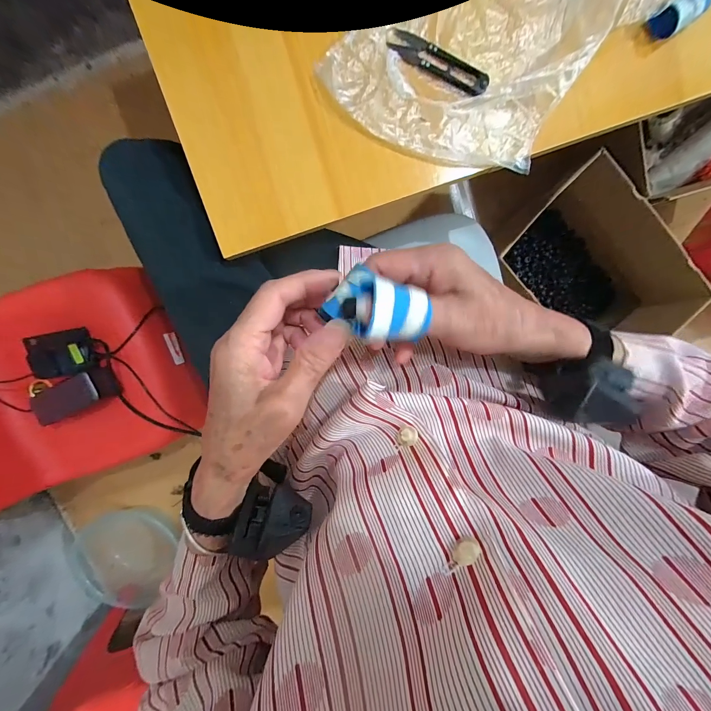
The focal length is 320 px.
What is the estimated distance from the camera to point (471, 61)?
1.013ft

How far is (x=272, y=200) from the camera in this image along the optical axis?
12.97 inches

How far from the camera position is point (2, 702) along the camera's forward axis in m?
0.67

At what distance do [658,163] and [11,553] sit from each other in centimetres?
171.0

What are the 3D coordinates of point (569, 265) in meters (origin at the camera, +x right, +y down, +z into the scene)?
(0.513, -0.215, 0.756)

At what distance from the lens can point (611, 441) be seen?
27.4cm

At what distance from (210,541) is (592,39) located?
0.52m

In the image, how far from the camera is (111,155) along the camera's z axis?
34.3cm

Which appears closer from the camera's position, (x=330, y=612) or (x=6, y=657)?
(x=330, y=612)

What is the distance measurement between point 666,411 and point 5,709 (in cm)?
127.8

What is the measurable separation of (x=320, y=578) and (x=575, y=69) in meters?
0.46

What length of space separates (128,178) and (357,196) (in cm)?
25.5

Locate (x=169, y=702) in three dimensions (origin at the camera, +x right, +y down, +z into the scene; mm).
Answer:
(-120, 224, 204)

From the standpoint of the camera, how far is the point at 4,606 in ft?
2.37

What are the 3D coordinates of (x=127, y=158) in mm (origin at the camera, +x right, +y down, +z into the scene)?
(-250, -216, 347)

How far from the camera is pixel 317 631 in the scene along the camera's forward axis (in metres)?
0.16

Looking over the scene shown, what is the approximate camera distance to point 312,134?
12.61 inches

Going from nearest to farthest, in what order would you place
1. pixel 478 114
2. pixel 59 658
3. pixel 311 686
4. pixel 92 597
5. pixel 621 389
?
pixel 311 686 < pixel 621 389 < pixel 478 114 < pixel 59 658 < pixel 92 597

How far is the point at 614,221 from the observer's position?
0.67 m

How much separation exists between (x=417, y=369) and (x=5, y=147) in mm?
1186

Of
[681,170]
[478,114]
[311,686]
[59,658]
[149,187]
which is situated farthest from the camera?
[59,658]

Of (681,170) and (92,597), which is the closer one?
(681,170)

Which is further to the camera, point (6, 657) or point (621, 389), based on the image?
point (6, 657)
